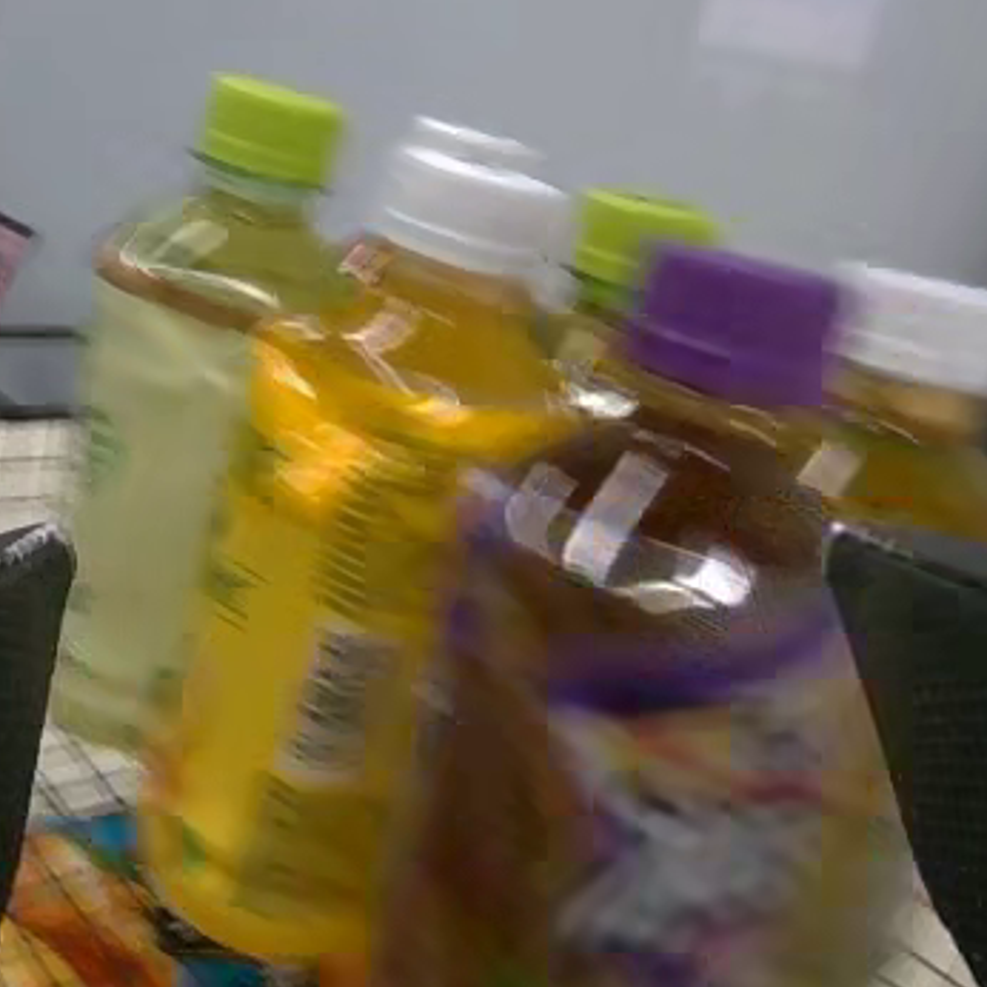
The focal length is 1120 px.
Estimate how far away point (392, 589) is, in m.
0.188
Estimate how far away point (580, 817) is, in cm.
14.1
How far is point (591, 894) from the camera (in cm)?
14.4
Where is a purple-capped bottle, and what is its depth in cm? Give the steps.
Position in the image: (646, 691)
Opposite edges: (445, 657), (837, 770)
Size in pixels = √((837 − 445)² + (770 − 657)²) = 408 px
Real size ≈ 5.5 cm
Distance = focal length × real size / size in pixels = 1120 × 5.5 / 408 = 15.1 cm
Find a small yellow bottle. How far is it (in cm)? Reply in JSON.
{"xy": [417, 380], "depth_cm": 19.4}
